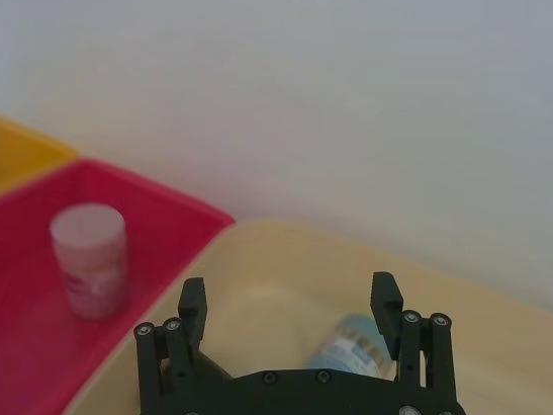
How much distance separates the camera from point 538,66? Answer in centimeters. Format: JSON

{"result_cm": 25.6}

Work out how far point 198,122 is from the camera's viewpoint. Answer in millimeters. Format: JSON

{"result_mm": 376}

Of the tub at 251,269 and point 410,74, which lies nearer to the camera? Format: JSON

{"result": "point 410,74"}

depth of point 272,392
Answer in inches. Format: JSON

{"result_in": 4.4}

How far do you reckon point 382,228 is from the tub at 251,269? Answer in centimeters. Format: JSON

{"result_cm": 12.2}

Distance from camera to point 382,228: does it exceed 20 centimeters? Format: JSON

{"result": true}

